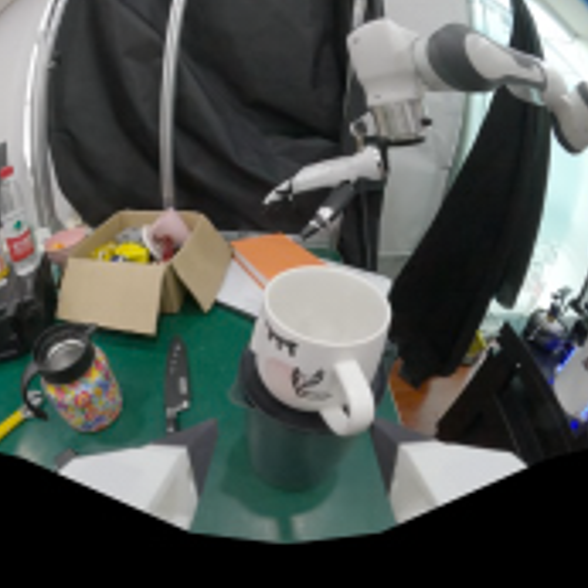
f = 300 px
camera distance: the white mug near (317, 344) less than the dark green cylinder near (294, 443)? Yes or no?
yes

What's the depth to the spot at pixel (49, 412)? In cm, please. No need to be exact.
32 centimetres

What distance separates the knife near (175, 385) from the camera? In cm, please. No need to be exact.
42 centimetres

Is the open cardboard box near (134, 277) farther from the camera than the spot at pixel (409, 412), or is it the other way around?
the spot at pixel (409, 412)

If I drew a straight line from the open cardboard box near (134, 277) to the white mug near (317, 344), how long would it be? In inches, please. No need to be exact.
17 inches

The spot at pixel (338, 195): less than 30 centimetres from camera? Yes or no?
no

